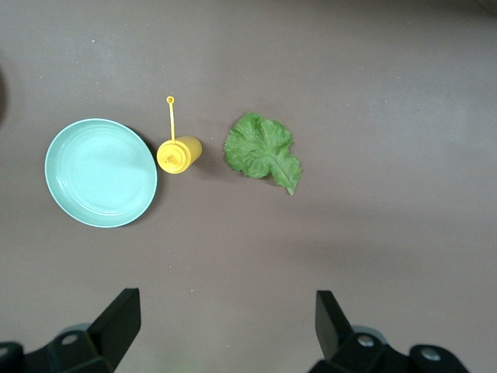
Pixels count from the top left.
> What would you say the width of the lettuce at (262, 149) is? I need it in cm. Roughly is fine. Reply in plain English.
The real width of the lettuce at (262, 149) is roughly 14 cm.
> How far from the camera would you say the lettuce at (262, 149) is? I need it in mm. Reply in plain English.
The lettuce at (262, 149) has a depth from the camera of 533 mm.
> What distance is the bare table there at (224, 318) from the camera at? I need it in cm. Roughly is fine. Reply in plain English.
The estimated depth of the bare table there at (224, 318) from the camera is 63 cm.
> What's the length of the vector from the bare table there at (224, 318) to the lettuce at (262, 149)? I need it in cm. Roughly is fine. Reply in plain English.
The distance from the bare table there at (224, 318) to the lettuce at (262, 149) is 36 cm.
